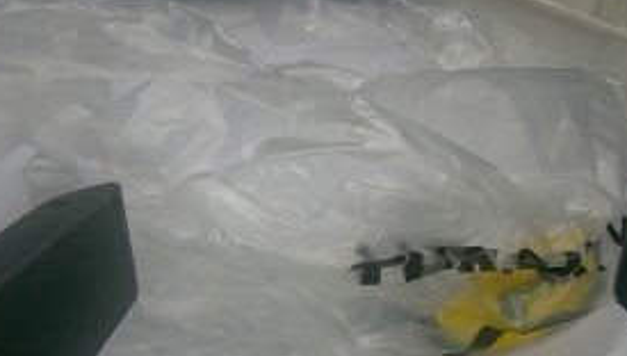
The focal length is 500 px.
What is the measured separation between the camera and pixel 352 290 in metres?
0.14

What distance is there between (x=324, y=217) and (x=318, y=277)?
0.056 feet

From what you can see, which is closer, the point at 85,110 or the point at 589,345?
the point at 85,110

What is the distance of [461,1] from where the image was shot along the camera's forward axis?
40.6cm

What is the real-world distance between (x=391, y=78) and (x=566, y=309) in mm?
106

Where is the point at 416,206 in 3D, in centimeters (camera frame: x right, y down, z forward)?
(3.0, 0.8, 14.5)

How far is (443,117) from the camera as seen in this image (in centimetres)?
15.9

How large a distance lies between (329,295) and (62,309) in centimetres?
8.4

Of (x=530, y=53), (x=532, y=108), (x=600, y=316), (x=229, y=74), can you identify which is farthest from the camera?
(x=530, y=53)

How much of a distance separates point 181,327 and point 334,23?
23.2 centimetres

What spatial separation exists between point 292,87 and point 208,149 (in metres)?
0.03

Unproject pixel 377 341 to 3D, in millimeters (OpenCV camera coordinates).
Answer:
(18, 47, 138)

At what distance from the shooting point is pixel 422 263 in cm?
14.9

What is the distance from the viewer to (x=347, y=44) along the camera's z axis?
338mm

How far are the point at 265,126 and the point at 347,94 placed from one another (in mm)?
28

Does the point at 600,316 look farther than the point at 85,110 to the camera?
Yes

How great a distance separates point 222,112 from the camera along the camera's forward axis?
15.4 centimetres

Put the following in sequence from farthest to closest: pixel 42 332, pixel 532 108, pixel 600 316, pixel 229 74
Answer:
pixel 600 316, pixel 532 108, pixel 229 74, pixel 42 332

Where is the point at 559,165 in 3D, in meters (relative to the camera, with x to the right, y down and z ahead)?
(0.093, -0.005, 0.181)

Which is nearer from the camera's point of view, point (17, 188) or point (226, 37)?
point (226, 37)

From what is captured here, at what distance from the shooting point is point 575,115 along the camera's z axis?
19.4cm

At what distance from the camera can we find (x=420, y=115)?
156mm

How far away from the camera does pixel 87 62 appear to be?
0.454ft
